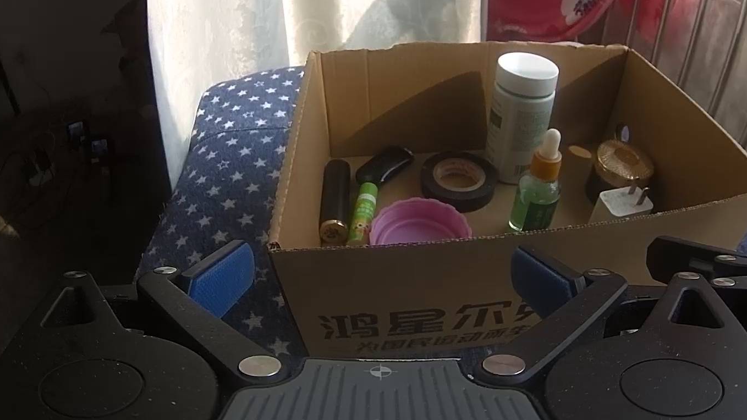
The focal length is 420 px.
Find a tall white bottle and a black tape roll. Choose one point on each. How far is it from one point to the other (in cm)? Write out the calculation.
Tall white bottle: at (522, 117), depth ≈ 30.3 cm
Black tape roll: at (458, 181), depth ≈ 34.4 cm
Offset across the image ≈ 6.5 cm
Depth offset = 34.4 − 30.3 = 4.1 cm
Distance = √(offset across the image² + depth offset²) = √(6.5² + 4.1²) = 7.7 cm
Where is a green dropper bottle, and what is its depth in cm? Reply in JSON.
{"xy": [538, 186], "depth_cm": 25.8}
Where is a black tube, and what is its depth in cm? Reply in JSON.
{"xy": [335, 194], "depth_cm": 31.3}
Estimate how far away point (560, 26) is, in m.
1.192
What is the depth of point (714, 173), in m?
0.229
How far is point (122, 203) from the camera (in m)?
1.039
